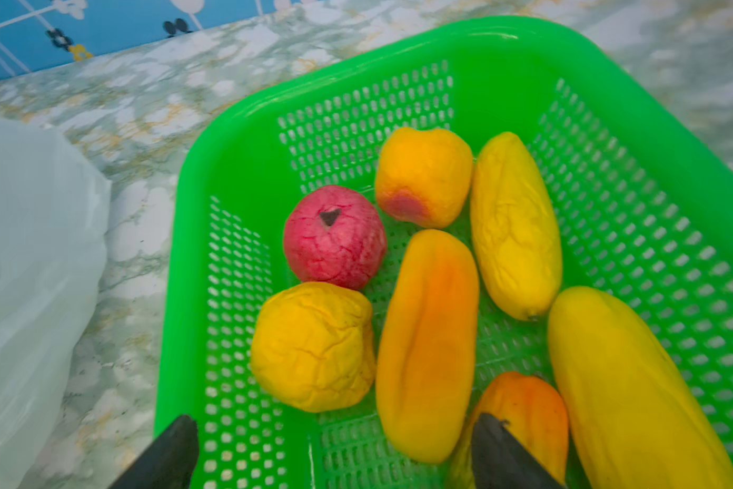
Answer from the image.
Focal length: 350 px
(1) From the camera's view, compared with the green basket at (301, 485), is the yellow fruit at (663, 478) right or left?
[A] left
[B] right
Solution: B
(2) Would the fingertips end up short of the green basket at (301, 485) if the gripper moved forward exactly 10 centimetres?
[A] Yes
[B] No
Solution: B
(3) In this image, which way should the gripper move vertically to get closer to the green basket at (301, 485)? Pick up or down.
[A] down
[B] up
Solution: A
